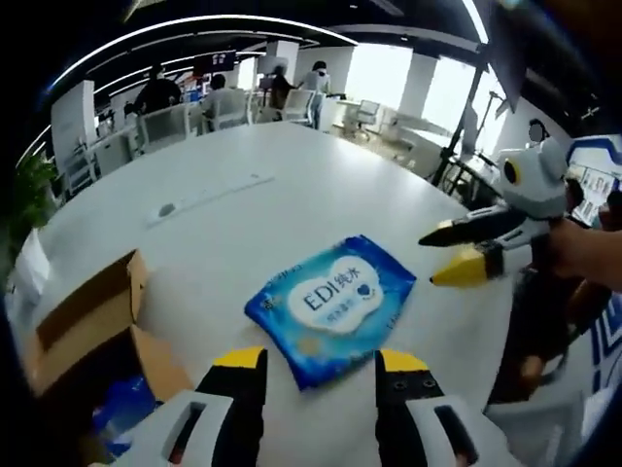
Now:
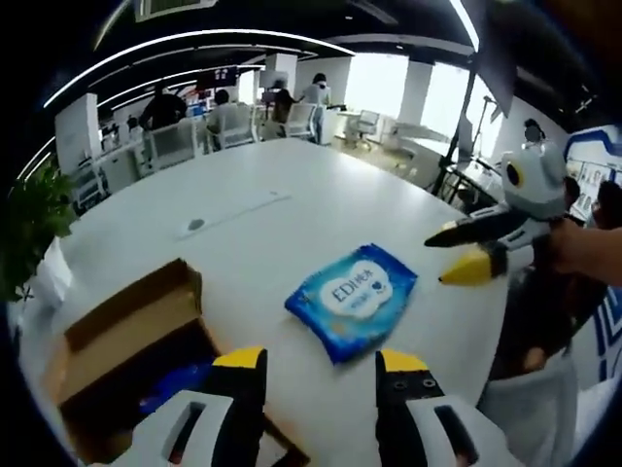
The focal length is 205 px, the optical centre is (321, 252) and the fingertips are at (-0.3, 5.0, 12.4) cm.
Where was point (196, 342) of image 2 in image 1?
[128, 355]
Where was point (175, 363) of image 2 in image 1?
[113, 375]
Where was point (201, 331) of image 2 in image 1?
[132, 342]
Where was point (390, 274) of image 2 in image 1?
[380, 274]
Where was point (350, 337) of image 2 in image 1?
[323, 358]
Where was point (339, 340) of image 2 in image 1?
[308, 362]
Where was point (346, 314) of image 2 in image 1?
[320, 328]
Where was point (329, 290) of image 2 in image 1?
[300, 295]
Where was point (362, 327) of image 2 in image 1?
[340, 345]
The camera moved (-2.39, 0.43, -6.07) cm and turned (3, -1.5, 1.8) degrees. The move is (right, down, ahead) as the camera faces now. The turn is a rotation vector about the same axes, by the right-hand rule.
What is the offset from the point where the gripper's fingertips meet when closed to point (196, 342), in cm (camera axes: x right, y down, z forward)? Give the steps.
In image 1: (128, 355)
Lens distortion: too large to triangulate
Depth ≈ 16.3 cm
Right of the camera ≈ -12.4 cm
Down from the camera ≈ 9.0 cm
From the fingertips = (right, down, depth) - fingertips = (-12.4, 9.0, 16.3) - (-0.3, 5.0, 12.4) = (-12.1, 4.0, 3.9) cm
Between the fingers? no
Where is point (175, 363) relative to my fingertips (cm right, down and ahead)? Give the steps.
In image 1: (113, 375)
Lens distortion: too large to triangulate
Depth ≈ 15.0 cm
Right of the camera ≈ -15.2 cm
Down from the camera ≈ 11.5 cm
From the fingertips = (right, down, depth) - fingertips = (-15.2, 11.5, 15.0) - (-0.3, 5.0, 12.4) = (-14.9, 6.5, 2.6) cm
Between the fingers? no
